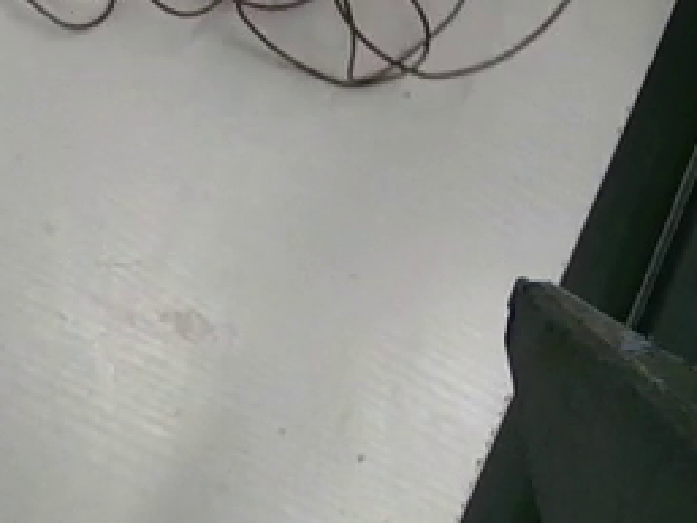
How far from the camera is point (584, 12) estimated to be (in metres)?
0.435

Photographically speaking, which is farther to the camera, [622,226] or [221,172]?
[622,226]

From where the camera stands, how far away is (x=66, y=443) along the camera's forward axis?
34.8 centimetres

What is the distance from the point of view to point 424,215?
39.9 centimetres

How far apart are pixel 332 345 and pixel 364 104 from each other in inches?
3.61

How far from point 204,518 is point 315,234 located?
0.347ft

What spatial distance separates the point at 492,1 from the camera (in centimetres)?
42.4

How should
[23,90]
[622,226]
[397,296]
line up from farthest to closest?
[622,226], [397,296], [23,90]

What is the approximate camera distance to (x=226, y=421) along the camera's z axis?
0.365 metres

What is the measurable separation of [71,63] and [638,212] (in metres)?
0.225

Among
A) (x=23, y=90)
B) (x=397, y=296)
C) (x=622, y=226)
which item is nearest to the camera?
(x=23, y=90)

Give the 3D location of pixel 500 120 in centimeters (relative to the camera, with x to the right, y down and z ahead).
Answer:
(5.8, -5.5, 41.5)

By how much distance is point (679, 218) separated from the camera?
43.3 centimetres

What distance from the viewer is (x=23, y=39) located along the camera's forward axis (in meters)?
0.367

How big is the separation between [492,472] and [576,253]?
3.53 inches

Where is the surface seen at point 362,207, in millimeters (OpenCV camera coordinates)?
(4, -20, 393)

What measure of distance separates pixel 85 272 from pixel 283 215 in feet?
0.241

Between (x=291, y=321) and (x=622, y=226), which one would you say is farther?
(x=622, y=226)

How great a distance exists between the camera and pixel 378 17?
40.9cm

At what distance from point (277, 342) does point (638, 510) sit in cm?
27.3

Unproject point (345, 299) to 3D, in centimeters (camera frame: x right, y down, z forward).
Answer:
(-0.2, 1.3, 38.5)

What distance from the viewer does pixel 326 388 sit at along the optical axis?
377 millimetres
